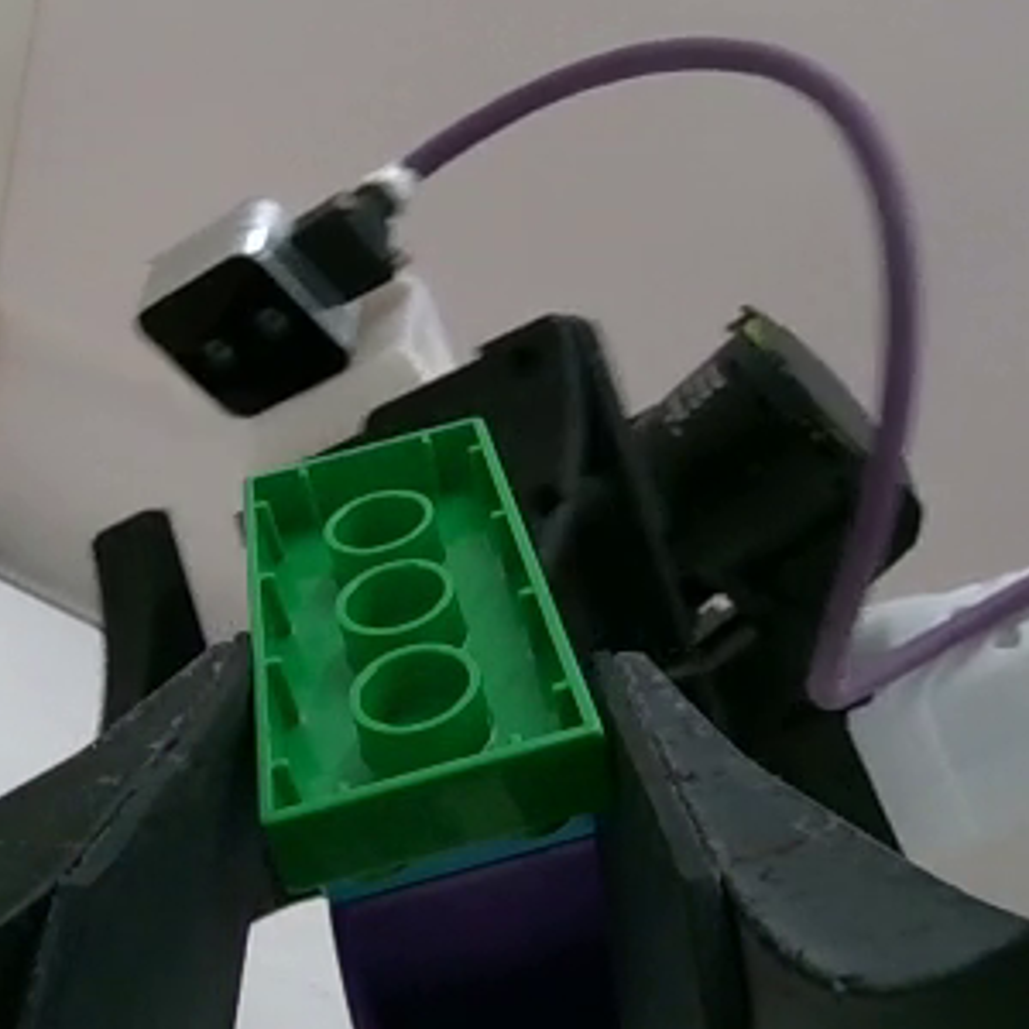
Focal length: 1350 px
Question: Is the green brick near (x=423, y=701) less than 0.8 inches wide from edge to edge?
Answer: Nope

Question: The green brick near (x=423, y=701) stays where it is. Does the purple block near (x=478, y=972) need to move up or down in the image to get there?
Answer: Up

